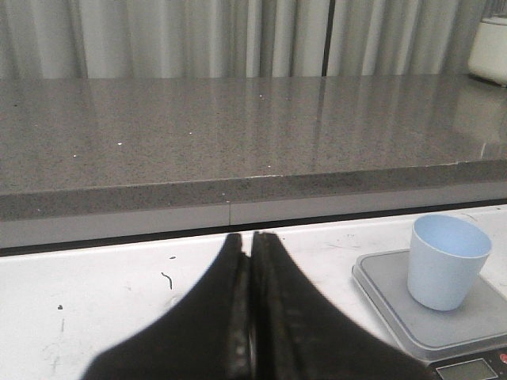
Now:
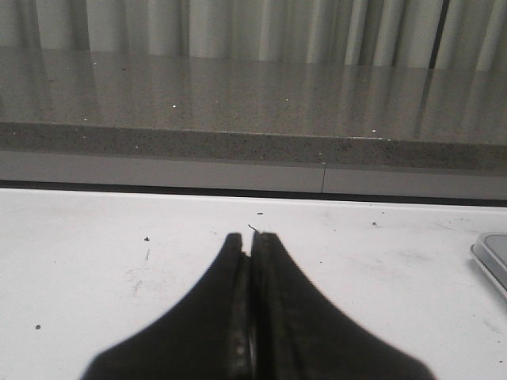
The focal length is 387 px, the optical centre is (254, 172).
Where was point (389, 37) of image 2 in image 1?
[284, 49]
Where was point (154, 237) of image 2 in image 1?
[67, 303]
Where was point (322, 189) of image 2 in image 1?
[230, 222]
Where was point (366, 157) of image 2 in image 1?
[264, 192]
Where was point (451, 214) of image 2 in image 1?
[340, 231]
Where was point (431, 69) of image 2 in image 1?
[323, 77]
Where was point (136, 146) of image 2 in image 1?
[38, 209]
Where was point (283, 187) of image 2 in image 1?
[193, 226]
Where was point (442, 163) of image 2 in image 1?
[328, 189]
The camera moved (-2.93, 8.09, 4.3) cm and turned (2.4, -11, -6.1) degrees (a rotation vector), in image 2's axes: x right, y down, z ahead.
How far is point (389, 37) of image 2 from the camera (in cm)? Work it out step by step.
Same point in image 1: (284, 49)
Lens distortion: small
With the camera's turn undone = (284, 49) rotated by (-2.4, 11, 6.1) degrees = (372, 70)
Disparity in y = 70 - 37 = 33 px
Pixels from centre = 70 - 172 = -102 px
Depth = (focal length * move down - pixels from centre * move ahead) / disparity = (387 * 8.09 - (-102) * 4.3) / 33 = (3130.83 - (-438.6)) / 33 = 3569.43 / 33 = 108.2 cm
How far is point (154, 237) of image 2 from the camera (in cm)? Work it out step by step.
Same point in image 1: (67, 303)
Lens distortion: small
With the camera's turn undone = (67, 303) rotated by (-2.4, 11, 6.1) degrees = (137, 295)
Disparity in y = 295 - 237 = 58 px
Pixels from centre = 295 - 172 = 123 px
Depth = (focal length * move down - pixels from centre * move ahead) / disparity = (387 * 8.09 - 123 * 4.3) / 58 = (3130.83 - 528.9) / 58 = 2601.93 / 58 = 44.9 cm
